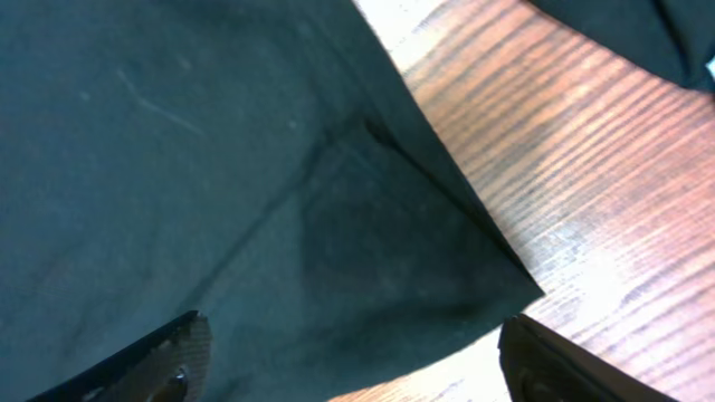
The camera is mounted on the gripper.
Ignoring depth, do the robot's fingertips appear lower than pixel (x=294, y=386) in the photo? No.
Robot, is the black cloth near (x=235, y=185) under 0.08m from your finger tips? No.
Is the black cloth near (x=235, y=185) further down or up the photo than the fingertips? Up.
